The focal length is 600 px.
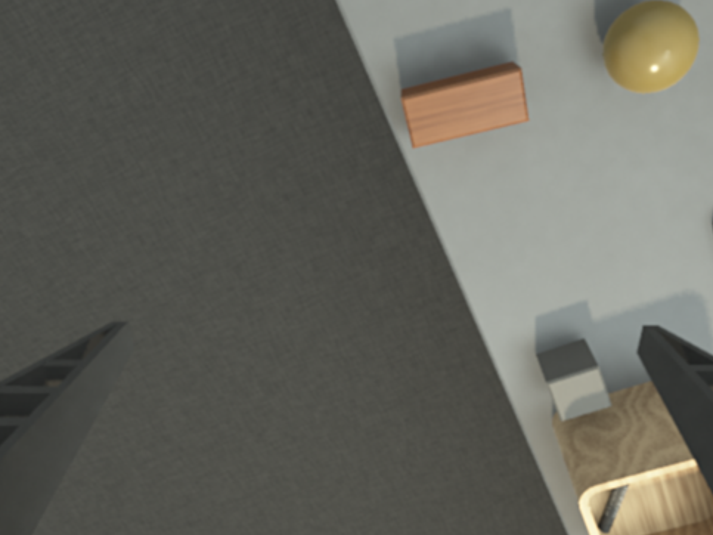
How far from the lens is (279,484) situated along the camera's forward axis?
1.40m

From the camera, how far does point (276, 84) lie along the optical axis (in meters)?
1.00

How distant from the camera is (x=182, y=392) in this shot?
130.1 centimetres

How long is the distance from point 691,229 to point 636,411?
120mm

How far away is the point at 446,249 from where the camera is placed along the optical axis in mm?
361

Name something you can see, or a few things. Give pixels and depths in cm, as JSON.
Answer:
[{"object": "cube", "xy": [573, 380], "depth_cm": 35.8}, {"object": "block", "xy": [465, 104], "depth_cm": 29.6}, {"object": "bin", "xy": [656, 512], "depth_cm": 44.0}, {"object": "ball", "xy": [650, 46], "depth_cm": 26.6}]

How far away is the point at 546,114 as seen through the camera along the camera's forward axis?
0.32 meters

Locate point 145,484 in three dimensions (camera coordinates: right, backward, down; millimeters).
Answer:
(-489, -1426, 503)

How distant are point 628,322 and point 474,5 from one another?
21.6cm

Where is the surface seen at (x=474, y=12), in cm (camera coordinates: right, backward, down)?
(6.1, -30.2, -13.0)

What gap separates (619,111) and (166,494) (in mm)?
1406

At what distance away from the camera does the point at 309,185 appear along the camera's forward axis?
42.44 inches

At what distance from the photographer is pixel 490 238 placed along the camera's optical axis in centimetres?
35.6

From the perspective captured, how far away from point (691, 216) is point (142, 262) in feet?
3.36

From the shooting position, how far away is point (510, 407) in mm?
1265
